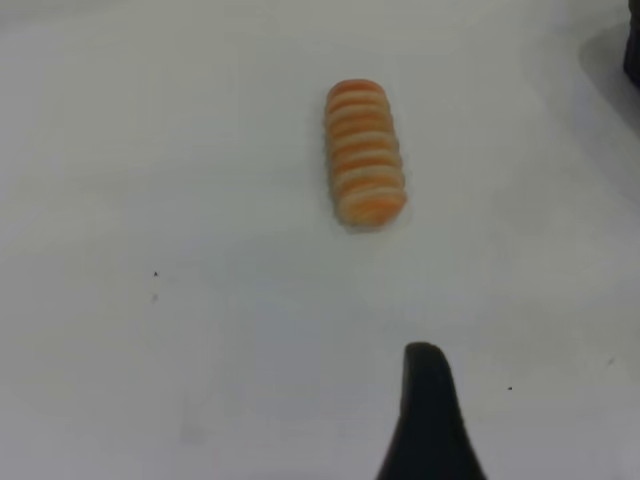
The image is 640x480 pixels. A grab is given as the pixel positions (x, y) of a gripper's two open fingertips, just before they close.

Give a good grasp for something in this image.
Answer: [[317, 160], [406, 155]]

